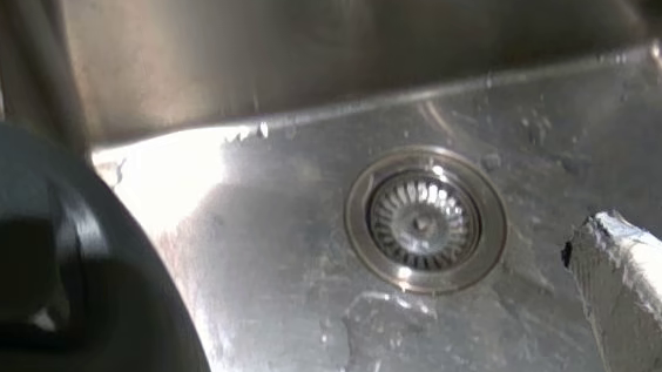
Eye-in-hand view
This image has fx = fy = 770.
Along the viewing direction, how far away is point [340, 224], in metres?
0.559 m
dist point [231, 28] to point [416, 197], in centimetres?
19.1 cm
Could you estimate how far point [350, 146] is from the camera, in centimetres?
58.7 cm
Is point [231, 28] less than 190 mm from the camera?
no
